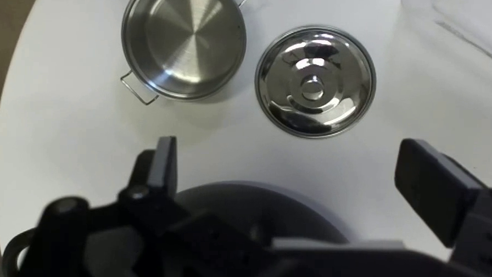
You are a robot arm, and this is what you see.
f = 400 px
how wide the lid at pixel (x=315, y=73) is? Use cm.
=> about 9.5 cm
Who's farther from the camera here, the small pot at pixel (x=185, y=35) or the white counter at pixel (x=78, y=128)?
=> the white counter
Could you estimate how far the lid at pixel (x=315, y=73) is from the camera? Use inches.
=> about 12.8 in
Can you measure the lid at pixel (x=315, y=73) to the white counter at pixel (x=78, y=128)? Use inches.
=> about 9.4 in
